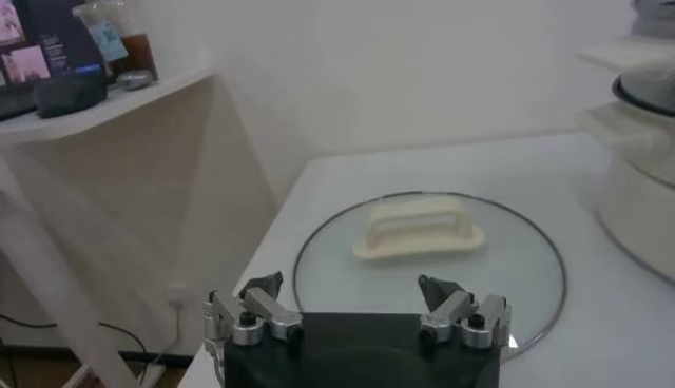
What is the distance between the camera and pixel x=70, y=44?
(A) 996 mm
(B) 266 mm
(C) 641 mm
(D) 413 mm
C

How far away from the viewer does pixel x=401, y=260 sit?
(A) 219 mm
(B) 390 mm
B

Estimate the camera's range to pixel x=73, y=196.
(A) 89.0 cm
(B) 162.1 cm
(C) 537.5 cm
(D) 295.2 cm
A

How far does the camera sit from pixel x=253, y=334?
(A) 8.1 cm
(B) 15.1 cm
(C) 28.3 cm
B

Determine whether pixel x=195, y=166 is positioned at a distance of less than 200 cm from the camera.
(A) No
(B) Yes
B

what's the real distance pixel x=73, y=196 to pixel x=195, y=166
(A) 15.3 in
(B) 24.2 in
A

